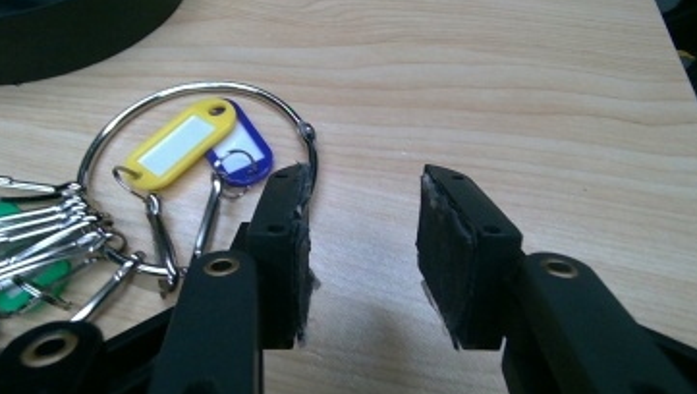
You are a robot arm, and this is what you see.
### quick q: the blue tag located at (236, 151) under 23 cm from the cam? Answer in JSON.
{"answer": true}

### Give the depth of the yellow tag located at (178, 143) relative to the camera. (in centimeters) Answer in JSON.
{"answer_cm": 15.1}

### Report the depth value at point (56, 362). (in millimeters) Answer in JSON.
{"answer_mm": 52}

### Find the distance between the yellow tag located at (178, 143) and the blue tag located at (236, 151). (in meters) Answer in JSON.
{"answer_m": 0.022}

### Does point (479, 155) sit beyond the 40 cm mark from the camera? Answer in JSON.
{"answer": false}

